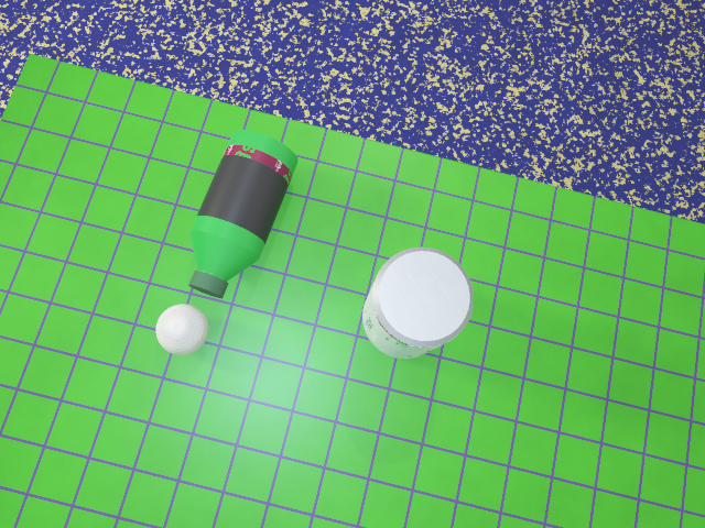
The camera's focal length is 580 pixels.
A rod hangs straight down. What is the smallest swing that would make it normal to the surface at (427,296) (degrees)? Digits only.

0

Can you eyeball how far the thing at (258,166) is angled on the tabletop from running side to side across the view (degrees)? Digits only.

71

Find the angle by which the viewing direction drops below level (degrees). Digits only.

76

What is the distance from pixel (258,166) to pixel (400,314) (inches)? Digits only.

7.0

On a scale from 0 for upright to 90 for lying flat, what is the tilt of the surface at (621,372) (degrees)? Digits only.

90

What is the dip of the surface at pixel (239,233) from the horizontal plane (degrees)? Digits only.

27

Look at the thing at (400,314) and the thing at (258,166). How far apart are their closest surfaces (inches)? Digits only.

3.9

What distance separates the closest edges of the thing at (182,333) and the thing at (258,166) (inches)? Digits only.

0.5

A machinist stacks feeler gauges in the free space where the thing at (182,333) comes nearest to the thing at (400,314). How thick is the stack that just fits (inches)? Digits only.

5.2

